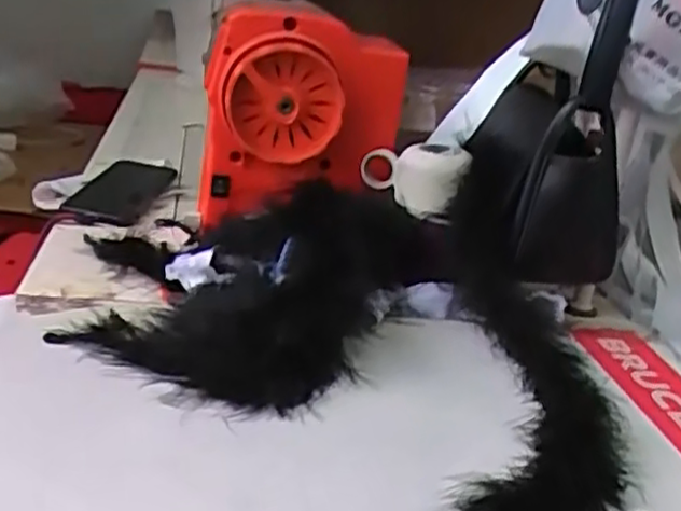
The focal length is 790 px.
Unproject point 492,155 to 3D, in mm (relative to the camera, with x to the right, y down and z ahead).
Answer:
(121, -79, 635)

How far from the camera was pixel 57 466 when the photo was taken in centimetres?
40.0

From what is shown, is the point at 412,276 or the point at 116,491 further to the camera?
the point at 412,276

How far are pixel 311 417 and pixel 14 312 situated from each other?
0.749ft

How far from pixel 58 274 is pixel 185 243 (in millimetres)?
125

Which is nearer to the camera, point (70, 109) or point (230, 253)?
point (230, 253)

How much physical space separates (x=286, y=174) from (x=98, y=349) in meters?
0.259

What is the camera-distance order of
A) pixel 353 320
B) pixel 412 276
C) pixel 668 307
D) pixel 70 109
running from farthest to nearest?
1. pixel 70 109
2. pixel 668 307
3. pixel 412 276
4. pixel 353 320

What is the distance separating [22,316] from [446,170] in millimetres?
351

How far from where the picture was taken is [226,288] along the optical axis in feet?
1.991

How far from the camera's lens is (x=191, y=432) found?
0.449m

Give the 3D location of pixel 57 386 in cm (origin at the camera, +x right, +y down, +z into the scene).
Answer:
(-17.0, 7.9, 46.8)

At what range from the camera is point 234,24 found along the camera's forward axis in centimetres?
68.6

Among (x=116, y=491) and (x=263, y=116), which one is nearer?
(x=116, y=491)

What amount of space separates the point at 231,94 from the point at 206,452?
1.152 feet

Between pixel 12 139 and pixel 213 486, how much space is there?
1.640m

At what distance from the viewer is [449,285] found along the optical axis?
0.655 m

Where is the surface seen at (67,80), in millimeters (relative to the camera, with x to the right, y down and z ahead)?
(-889, -570, 2530)

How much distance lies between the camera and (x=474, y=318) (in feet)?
2.061

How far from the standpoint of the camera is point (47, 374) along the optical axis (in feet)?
1.563

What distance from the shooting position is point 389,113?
2.279 ft

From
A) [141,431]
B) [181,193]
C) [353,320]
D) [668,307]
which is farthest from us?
[181,193]

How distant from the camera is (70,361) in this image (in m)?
0.496
